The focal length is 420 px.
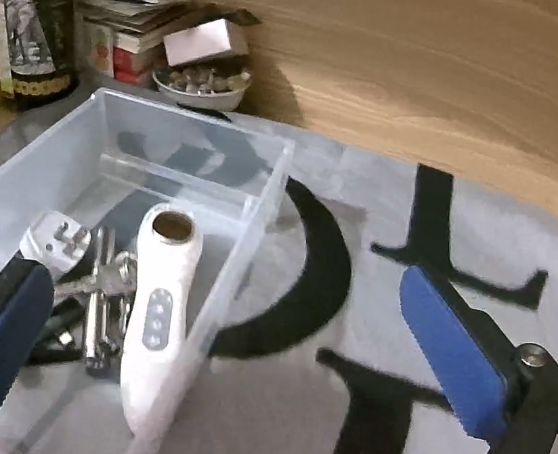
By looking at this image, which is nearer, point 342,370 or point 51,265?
point 51,265

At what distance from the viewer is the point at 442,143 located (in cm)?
46.3

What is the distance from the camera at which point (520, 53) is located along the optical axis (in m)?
0.369

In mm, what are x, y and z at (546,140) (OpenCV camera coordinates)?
(321, -84, 415)

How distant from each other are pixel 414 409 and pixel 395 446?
2.9 centimetres

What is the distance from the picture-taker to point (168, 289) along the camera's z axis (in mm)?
245

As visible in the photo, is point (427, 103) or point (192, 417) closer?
point (192, 417)

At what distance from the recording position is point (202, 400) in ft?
0.732

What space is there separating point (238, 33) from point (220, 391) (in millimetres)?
368

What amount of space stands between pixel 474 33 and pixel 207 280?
0.361 meters

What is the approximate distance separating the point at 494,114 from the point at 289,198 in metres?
0.263

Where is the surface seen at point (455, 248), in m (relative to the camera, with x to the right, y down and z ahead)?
(0.159, 0.024, 0.354)

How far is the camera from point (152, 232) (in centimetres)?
25.8

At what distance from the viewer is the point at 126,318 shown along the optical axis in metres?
0.232

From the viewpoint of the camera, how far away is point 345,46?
42.8 centimetres

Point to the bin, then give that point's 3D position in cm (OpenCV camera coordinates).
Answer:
(24, 159), at (-16.4, -3.9, 23.2)

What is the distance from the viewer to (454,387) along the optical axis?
0.282ft

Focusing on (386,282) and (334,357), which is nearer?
(334,357)
